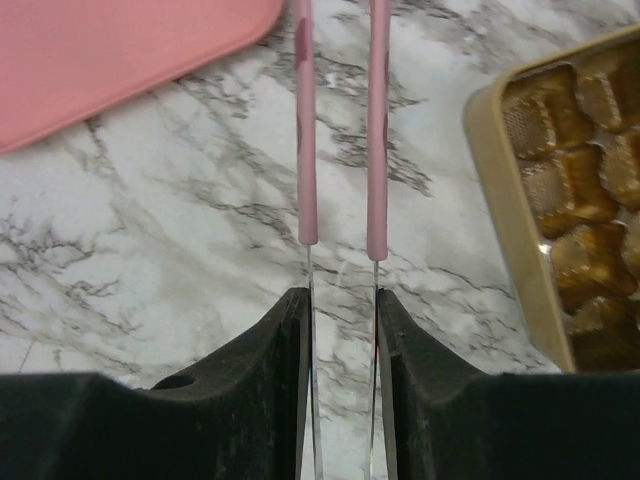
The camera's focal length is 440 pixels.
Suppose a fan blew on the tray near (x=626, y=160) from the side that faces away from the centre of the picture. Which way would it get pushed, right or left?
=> left
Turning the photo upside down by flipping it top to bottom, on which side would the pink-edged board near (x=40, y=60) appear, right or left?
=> left
